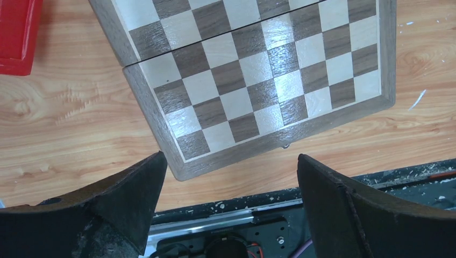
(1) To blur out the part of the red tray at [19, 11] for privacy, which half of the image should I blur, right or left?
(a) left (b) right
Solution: (a) left
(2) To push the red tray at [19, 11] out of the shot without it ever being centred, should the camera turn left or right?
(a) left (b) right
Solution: (b) right
